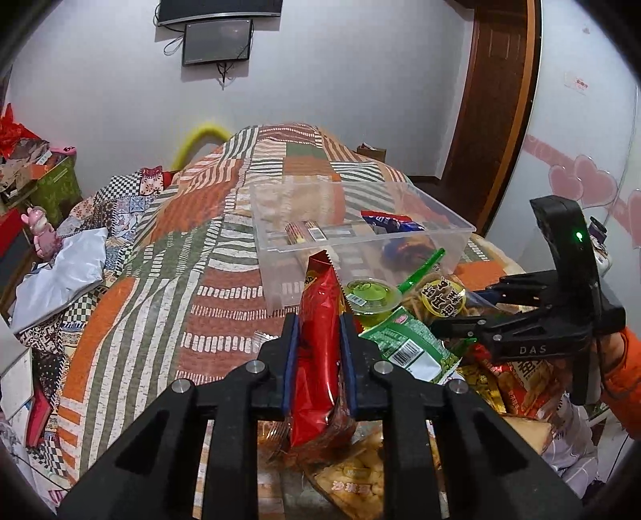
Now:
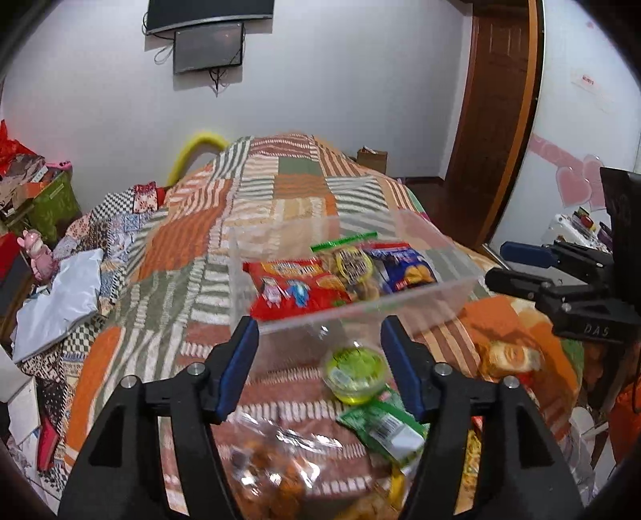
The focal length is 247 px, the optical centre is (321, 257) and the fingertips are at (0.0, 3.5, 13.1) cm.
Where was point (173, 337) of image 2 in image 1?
[189, 282]
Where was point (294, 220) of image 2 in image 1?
[304, 189]
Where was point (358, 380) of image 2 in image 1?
[372, 302]
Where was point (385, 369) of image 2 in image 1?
[395, 295]
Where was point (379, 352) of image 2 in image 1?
[387, 285]
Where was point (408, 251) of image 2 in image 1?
[408, 222]
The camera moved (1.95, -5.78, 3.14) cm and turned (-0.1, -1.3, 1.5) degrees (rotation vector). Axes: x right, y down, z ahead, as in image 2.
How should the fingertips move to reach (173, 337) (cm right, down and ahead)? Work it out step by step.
In image 1: (189, 282)
Lens distortion: too large to triangulate
Depth ≈ 22.9 cm
Right of the camera ≈ -16.6 cm
Down from the camera ≈ 8.9 cm
From the fingertips = (right, down, depth) - fingertips = (-16.6, 8.9, 22.9) - (0.0, 3.5, 13.1) = (-16.6, 5.4, 9.8) cm
If I closed now, would that point be between the fingertips? no
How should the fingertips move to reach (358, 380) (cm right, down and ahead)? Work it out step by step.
In image 1: (372, 302)
Lens distortion: too large to triangulate
Depth ≈ 17.3 cm
Right of the camera ≈ 2.9 cm
Down from the camera ≈ 9.5 cm
From the fingertips = (right, down, depth) - fingertips = (2.9, 9.5, 17.3) - (0.0, 3.5, 13.1) = (2.9, 6.0, 4.2) cm
If I closed now, would that point be between the fingertips? no
